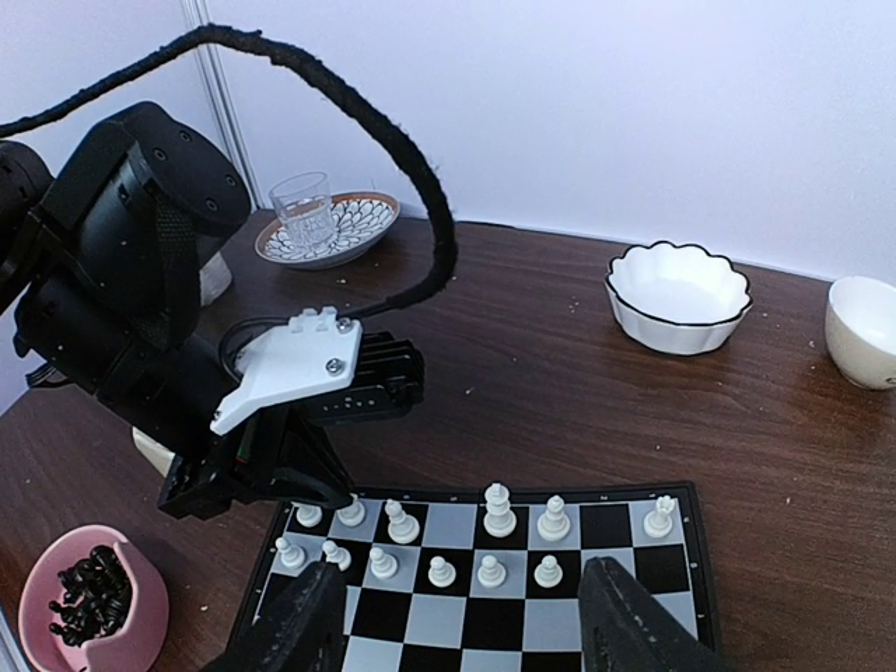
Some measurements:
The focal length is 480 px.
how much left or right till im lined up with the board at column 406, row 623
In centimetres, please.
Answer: Left 2.9 centimeters.
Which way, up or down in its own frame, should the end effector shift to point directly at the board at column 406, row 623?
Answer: Down.
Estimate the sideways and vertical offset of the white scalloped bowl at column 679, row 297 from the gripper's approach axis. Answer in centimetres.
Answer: Right 22.1 centimeters; down 5.7 centimeters.
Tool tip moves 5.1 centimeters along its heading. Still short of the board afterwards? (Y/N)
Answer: Y.
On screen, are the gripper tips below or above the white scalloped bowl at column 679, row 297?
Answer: Below.
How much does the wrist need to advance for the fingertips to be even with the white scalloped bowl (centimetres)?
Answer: ~35.3 centimeters.
